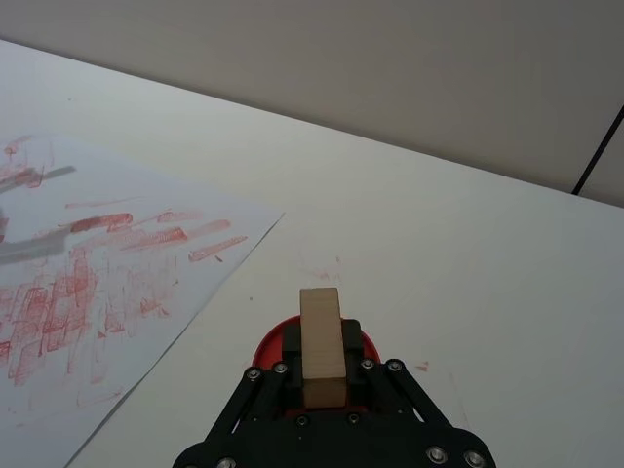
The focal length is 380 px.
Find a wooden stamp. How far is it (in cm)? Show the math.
Location: (321, 346)
Opposite edges: (300, 349), (343, 347)
Size in pixels = √((343 - 300)² + (349 - 347)²) = 43 px
Actual size ≈ 1.7 cm
Depth = focal length · actual size / size in pixels = 380 · 1.7 / 43 = 15.0 cm
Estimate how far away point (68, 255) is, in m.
0.25
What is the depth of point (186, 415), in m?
0.18
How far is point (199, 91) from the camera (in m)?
0.46
